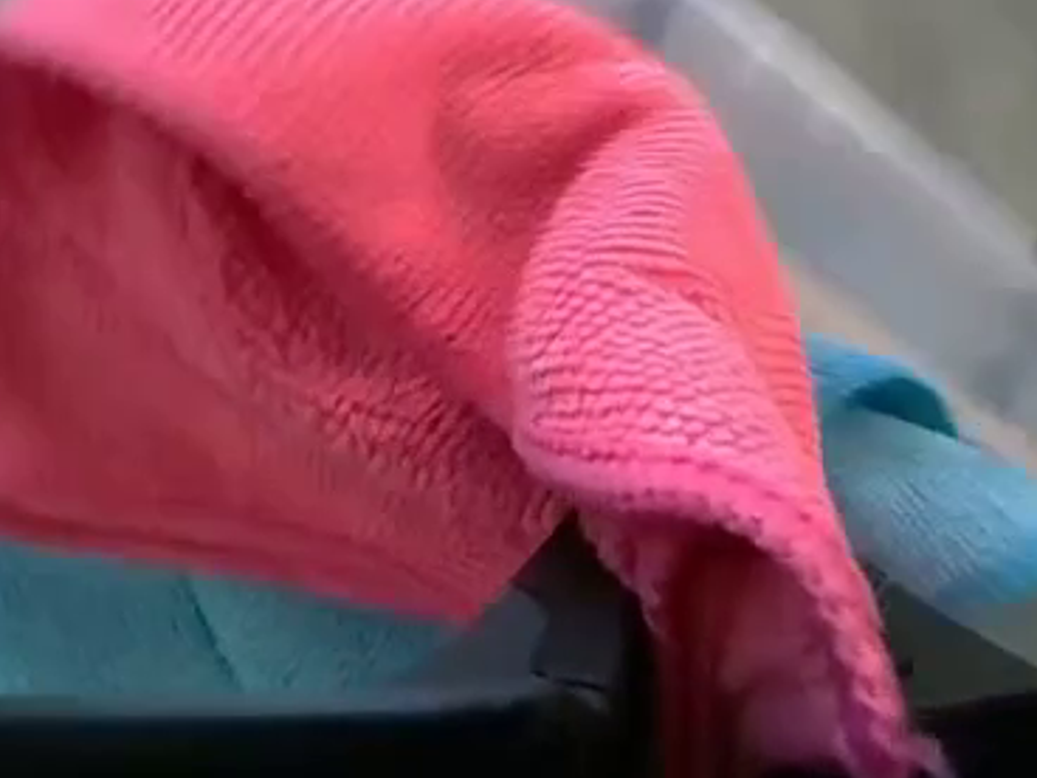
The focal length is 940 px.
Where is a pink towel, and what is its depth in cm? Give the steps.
Location: (339, 314)
Edges: (361, 598), (597, 25)
Size in pixels = sqrt((597 - 361)^2 + (598 - 25)^2) = 620 px
Real size ≈ 8.6 cm
Depth = focal length * real size / size in pixels = 940 * 8.6 / 620 = 13.0 cm
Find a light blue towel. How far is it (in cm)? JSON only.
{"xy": [153, 627], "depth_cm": 15.7}
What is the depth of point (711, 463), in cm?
7.9
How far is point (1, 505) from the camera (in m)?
0.14
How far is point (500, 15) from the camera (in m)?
0.12
